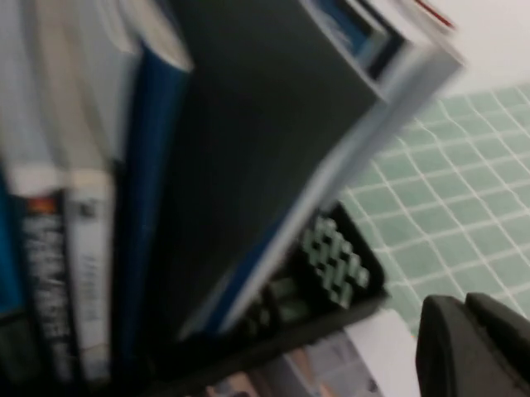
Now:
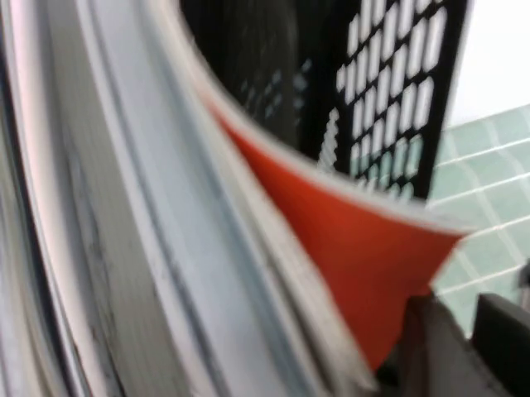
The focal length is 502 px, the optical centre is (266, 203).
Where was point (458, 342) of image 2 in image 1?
on the gripper
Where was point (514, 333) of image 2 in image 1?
on the gripper
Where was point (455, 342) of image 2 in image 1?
on the gripper
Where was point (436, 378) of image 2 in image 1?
on the gripper
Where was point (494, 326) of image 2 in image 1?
on the gripper
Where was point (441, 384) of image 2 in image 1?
on the gripper
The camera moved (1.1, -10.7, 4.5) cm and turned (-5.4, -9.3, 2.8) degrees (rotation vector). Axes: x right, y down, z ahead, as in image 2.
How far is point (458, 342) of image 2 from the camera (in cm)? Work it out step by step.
Same point in image 1: it moves with the camera, so can't triangulate
Depth by eye ≈ 9.0 cm
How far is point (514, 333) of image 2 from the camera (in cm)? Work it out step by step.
Same point in image 1: it moves with the camera, so can't triangulate
Depth by eye ≈ 9.9 cm
